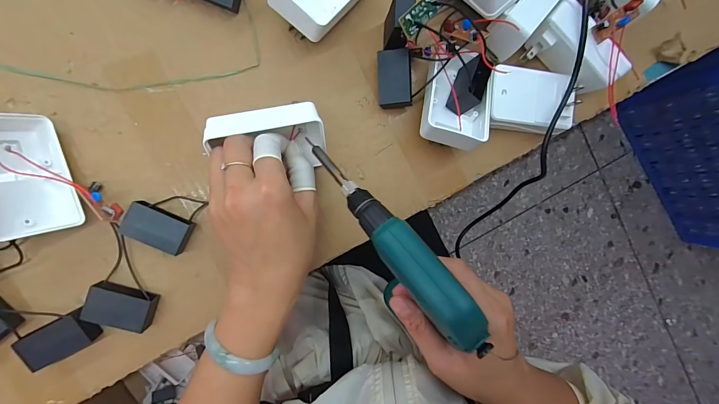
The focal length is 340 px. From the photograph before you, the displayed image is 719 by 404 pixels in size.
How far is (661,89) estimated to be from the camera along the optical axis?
102.4 cm

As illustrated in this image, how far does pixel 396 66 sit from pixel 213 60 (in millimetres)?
161

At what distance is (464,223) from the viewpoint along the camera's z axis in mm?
1127

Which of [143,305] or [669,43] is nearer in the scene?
[143,305]

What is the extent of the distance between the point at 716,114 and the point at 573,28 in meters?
1.039

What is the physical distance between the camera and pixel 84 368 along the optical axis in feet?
0.956

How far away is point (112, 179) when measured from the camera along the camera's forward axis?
0.941 feet

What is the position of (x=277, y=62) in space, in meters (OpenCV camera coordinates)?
(-0.074, -0.126, 0.303)

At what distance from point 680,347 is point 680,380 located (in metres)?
0.125

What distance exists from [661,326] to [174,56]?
1726 millimetres

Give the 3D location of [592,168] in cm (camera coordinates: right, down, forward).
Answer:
(83.6, -12.0, 119.1)

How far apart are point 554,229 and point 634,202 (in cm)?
32.5

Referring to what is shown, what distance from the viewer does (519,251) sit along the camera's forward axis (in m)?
1.165

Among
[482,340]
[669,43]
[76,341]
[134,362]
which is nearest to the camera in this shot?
[482,340]

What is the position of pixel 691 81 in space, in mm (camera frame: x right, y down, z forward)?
(941, -342, 939)

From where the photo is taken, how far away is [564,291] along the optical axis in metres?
1.199

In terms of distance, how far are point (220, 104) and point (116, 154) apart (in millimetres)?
95

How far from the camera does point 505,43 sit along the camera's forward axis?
0.310 m

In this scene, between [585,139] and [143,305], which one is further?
[585,139]

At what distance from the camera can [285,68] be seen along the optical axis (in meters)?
0.304

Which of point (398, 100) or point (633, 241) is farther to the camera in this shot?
point (633, 241)

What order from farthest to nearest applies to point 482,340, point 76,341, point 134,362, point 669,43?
point 669,43 > point 134,362 > point 76,341 > point 482,340

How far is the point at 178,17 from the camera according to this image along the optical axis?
292 millimetres
